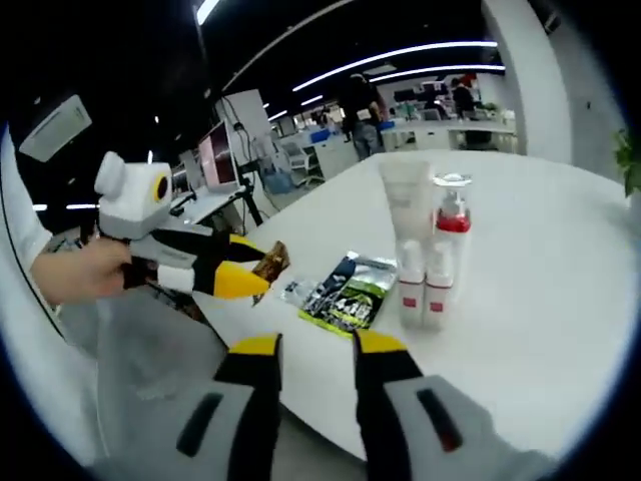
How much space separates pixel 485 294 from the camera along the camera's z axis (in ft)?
0.707

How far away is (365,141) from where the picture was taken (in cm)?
221.7

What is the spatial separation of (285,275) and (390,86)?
19.182ft

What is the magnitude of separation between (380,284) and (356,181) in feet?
1.834

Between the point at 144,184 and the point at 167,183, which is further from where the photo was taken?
the point at 167,183

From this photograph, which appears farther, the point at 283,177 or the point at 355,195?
the point at 283,177

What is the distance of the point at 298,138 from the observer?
10.510 ft

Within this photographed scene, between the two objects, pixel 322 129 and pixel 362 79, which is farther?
pixel 322 129

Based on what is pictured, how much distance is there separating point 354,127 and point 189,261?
2.452m

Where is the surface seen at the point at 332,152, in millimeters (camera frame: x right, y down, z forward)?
(193, -1244, 2843)

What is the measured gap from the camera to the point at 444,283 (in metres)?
0.167

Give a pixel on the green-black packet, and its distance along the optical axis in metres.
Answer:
[350, 299], 0.298 metres

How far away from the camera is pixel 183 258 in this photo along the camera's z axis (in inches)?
5.96

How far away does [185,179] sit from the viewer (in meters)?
1.280

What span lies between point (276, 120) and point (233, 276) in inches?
224.54

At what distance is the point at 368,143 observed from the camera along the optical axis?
222.0cm

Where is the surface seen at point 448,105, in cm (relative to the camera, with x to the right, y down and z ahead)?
(249.1, -256.9, 285.4)

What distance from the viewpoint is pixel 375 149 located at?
223.8 centimetres
